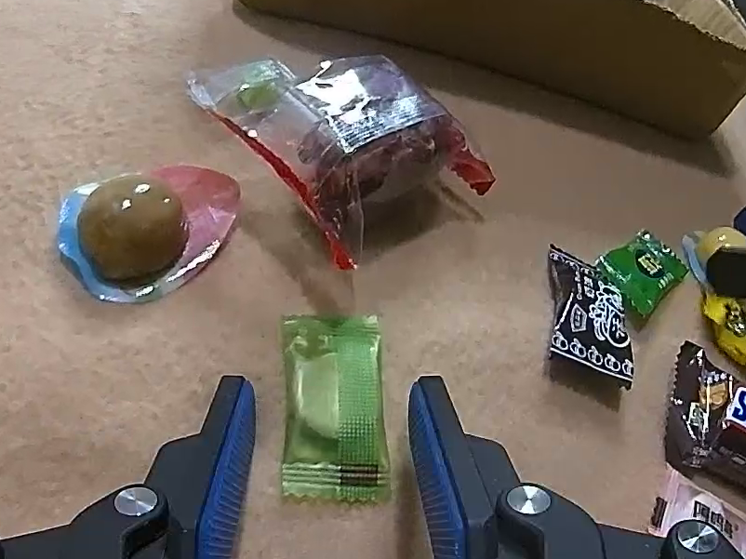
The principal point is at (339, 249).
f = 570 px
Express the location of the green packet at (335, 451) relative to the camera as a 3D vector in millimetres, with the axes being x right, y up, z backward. [0, -46, -121]
